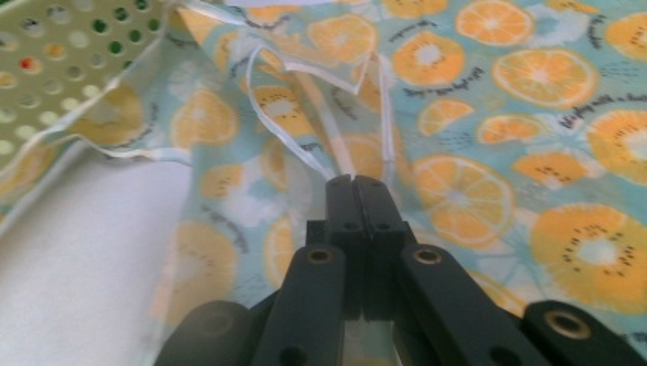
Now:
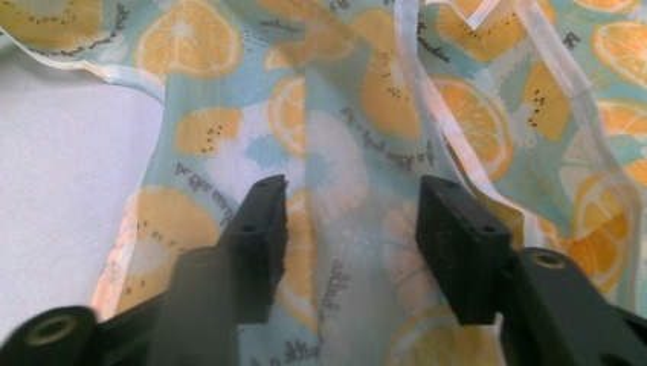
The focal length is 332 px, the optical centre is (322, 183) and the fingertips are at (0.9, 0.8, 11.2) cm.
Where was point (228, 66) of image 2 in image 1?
[230, 135]
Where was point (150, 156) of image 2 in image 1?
[184, 201]
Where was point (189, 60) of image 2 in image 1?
[205, 133]
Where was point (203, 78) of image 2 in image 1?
[215, 145]
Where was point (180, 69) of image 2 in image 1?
[200, 141]
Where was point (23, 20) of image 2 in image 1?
[92, 128]
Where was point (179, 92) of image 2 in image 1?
[200, 157]
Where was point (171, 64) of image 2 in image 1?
[193, 138]
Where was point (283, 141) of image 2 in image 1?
[272, 181]
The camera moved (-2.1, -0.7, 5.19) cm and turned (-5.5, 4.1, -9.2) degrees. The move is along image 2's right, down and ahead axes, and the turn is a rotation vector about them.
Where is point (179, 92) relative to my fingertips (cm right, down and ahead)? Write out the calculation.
In image 1: (200, 157)
Lens distortion: small
With the camera's turn undone = (200, 157) rotated by (5.5, -4.1, 9.2) degrees = (179, 101)
Shift in y = 101 - 92 = 9 px, too small to triangulate
Depth: about 12.4 cm
Right of the camera = (x - centre x) * depth / focal length = (179 - 322) * 12.4 / 332 = -5.3 cm
Down from the camera = (y - centre y) * depth / focal length = (92 - 183) * 12.4 / 332 = -3.4 cm
From the fingertips = (right, down, depth) - fingertips = (-5.3, -3.4, 12.4) - (0.9, 0.8, 11.2) = (-6.2, -4.2, 1.2) cm
Between the fingers? no
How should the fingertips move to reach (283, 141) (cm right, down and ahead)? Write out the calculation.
In image 1: (272, 181)
Lens distortion: small
With the camera's turn undone = (272, 181) rotated by (5.5, -4.1, 9.2) degrees = (251, 139)
Shift in x = 251 - 283 = -32 px
Pixels from centre = 251 - 322 = -71 px
Depth = (focal length * move right - pixels from centre * move ahead) / shift = (332 * (-2.1) - (-71) * 5.19) / (-32) = (-697.2 - (-368.49)) / (-32) = -328.71 / (-32) = 10.3 cm
Right of the camera = (x - centre x) * depth / focal length = (283 - 322) * 10.3 / 332 = -1.2 cm
Down from the camera = (y - centre y) * depth / focal length = (141 - 183) * 10.3 / 332 = -1.3 cm
From the fingertips = (right, down, depth) - fingertips = (-1.2, -1.3, 10.3) - (0.9, 0.8, 11.2) = (-2.1, -2.1, -0.9) cm
Between the fingers? no
